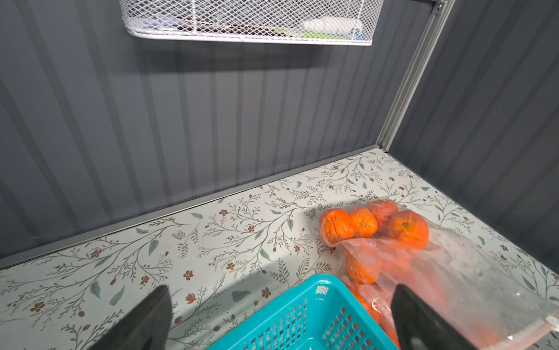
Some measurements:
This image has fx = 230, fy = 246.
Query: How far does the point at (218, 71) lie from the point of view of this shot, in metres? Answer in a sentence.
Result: Along the camera's viewing axis, the point at (218, 71) is 0.418 meters out.
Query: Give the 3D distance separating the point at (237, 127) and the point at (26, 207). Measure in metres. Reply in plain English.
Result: Straight-line distance, the point at (237, 127) to the point at (26, 207): 0.378 meters.
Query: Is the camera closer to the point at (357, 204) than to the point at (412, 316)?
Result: No
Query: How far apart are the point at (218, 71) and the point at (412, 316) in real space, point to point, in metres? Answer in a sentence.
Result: The vector from the point at (218, 71) to the point at (412, 316) has a length of 0.432 meters.
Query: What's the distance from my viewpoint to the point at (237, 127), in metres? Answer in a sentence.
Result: The camera is separated from the point at (237, 127) by 0.517 meters.
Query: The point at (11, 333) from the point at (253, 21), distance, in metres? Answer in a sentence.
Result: The estimated distance from the point at (253, 21) to the point at (11, 333) is 0.514 meters.
